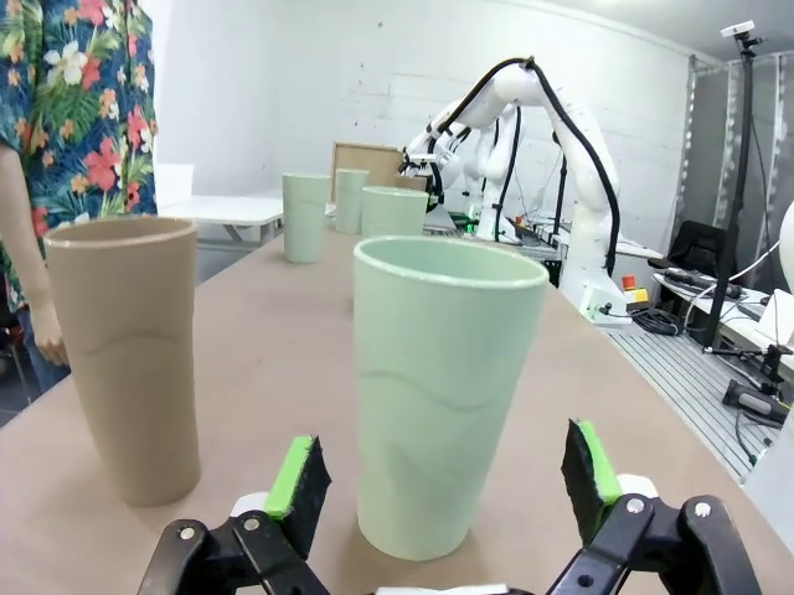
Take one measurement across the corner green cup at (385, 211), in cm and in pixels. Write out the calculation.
Real size ~ 8.0 cm
Edge pixels: (362, 211), (426, 211)
Apparent size = 426 - 362 = 64 px
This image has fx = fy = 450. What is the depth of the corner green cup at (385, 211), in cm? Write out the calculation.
Depth = focal length * real size / apparent size = 450 * 8.0 / 64 = 56.2 cm
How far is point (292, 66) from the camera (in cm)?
338.1
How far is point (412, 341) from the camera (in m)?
0.18
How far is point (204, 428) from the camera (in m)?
0.32
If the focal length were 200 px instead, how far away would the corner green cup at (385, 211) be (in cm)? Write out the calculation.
Depth = focal length * real size / apparent size = 200 * 8.0 / 64 = 25.0 cm
